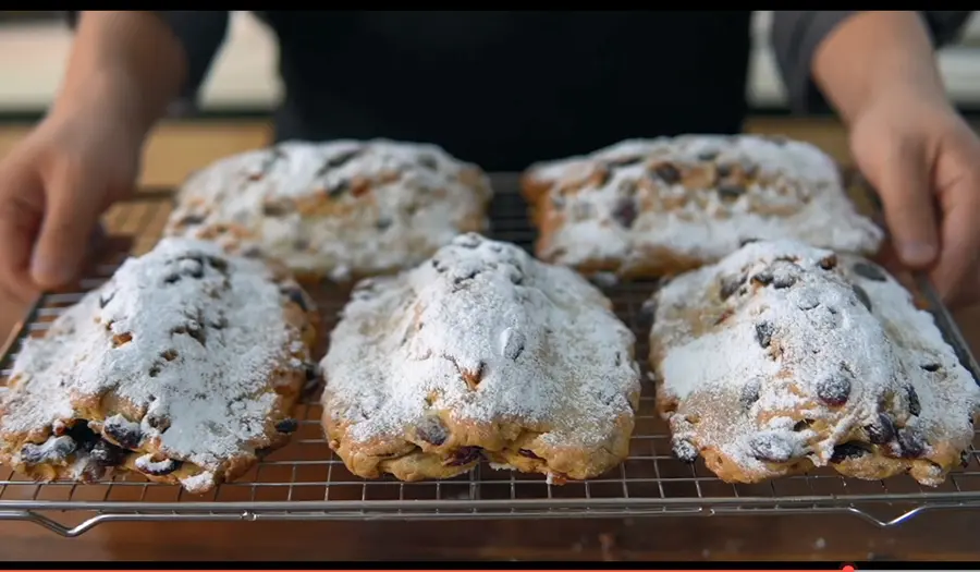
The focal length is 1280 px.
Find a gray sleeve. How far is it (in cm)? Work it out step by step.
Position in the image: (810, 36)
Opposite edges: (778, 60), (971, 12)
Size in the image = √((971 - 778)² + (60 - 12)²) = 199 px
Actual size ≈ 11.5 cm
Distance from the camera = focal length · actual size / size in the image = 1280 · 11.5 / 199 = 74.0 cm
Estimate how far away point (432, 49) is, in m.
0.750
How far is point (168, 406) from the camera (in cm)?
54.7
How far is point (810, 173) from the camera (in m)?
0.675
